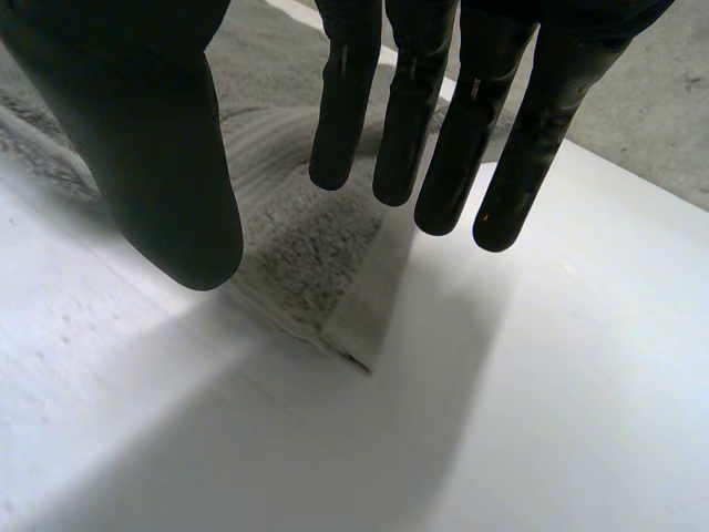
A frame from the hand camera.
What distance is the point at column 383, row 349 from the camera at? Reply in plain English.
I'd estimate 23.5 cm.

I want to know how far the point at column 396, row 294 is from the camera. Reply in plain English.
26.4 cm.

Quick check: how far is the point at column 396, row 294 from the point at column 705, row 132? Reply in plain English.
Approximately 44.6 cm.

Estimate the distance from the camera to the point at column 656, row 115. Reply in plain English.
The depth is 48.7 cm.

Estimate the distance from the camera to the point at column 648, row 224. Reply in plain English.
I'd estimate 42.3 cm.

